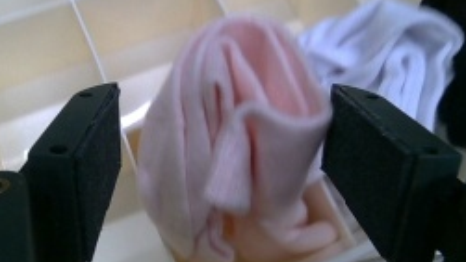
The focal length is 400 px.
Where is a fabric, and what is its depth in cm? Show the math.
Location: (381, 49)
Edges: (312, 28), (450, 76)
Apparent span = √((450 - 312)² + (76 - 28)²) = 146 px
Real span ≈ 4.9 cm
Depth = focal length · real span / apparent span = 400 · 4.9 / 146 = 13.4 cm
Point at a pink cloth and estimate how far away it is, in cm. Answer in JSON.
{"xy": [197, 132], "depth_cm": 10.0}
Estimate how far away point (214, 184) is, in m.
0.099
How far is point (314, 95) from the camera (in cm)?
10.2
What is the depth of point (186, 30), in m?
0.216
